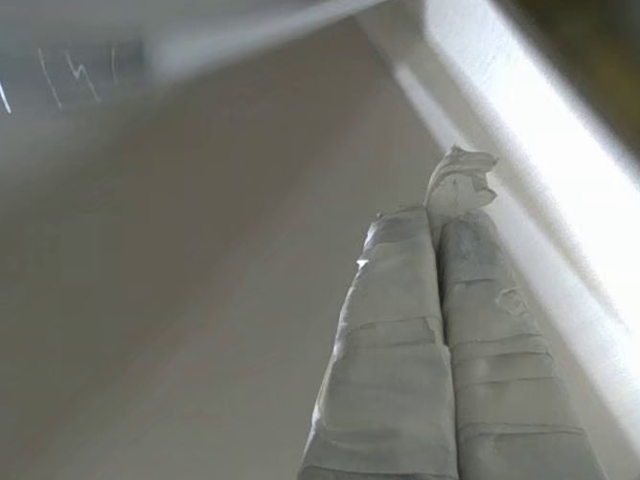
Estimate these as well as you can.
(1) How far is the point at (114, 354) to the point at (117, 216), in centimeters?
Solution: 14.5 centimeters
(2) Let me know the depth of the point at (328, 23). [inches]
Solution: 27.4 inches
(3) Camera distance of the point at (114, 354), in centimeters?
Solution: 63.1 centimeters
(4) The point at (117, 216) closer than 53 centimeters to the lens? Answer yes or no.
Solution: no
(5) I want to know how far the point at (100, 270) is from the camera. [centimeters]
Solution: 65.6 centimeters
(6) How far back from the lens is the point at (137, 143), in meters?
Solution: 0.687 meters
